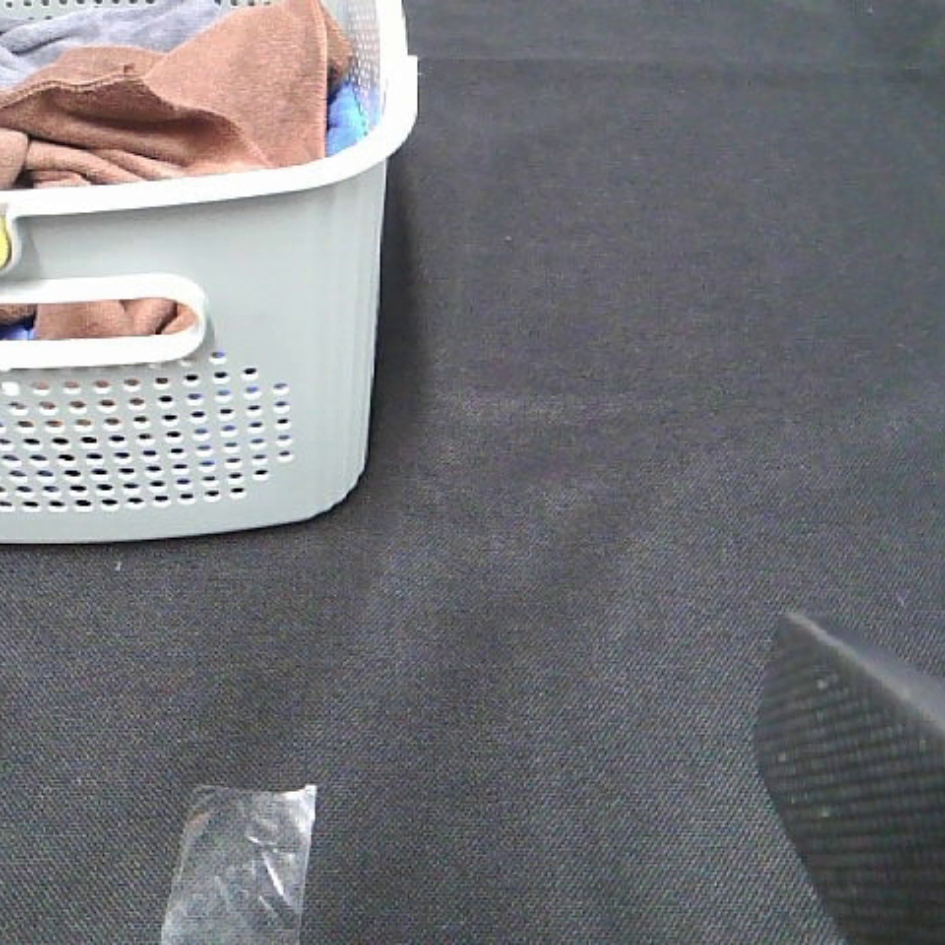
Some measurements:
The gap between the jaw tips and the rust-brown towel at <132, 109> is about 0.38 m.
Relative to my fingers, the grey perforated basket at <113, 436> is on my left.
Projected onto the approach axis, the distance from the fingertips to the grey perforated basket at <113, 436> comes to 0.23 m.
